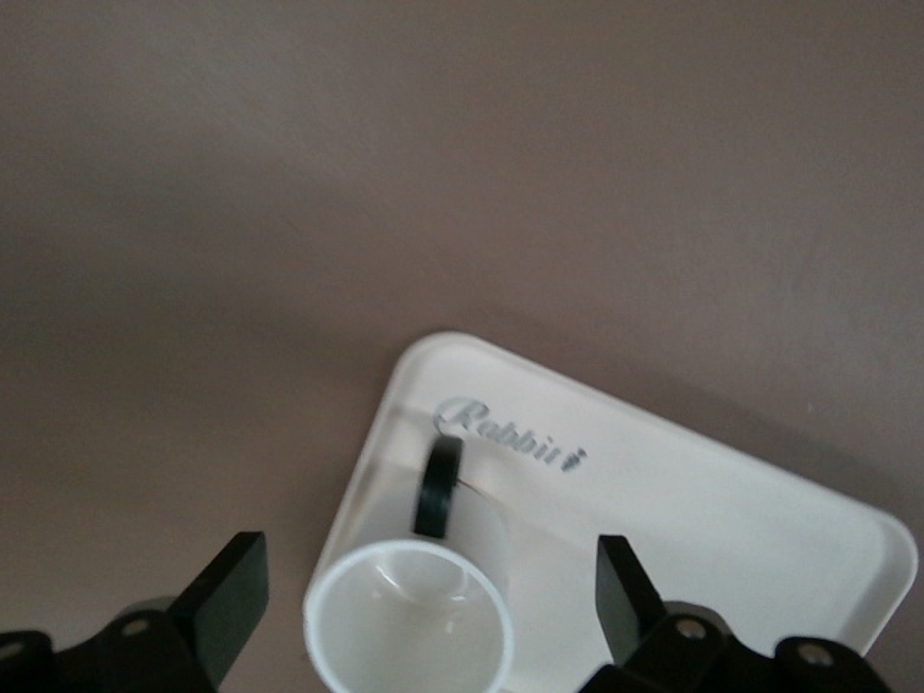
You point straight at the cup after moving 2.5 centimeters left and 10.5 centimeters down.
Relative to the camera, the tray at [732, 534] sits at a depth of 31.8 centimeters.
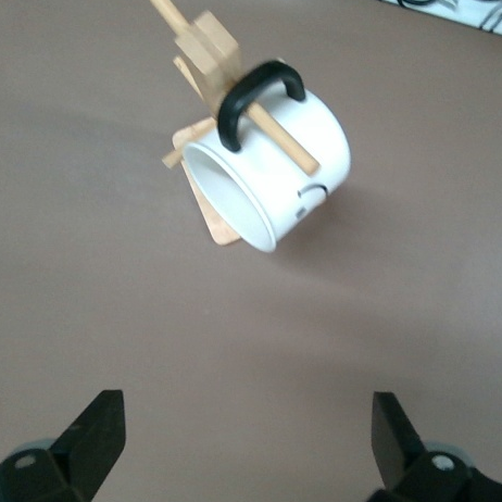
Relative to the camera, the mug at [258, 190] sits at a depth of 26.4 centimeters.
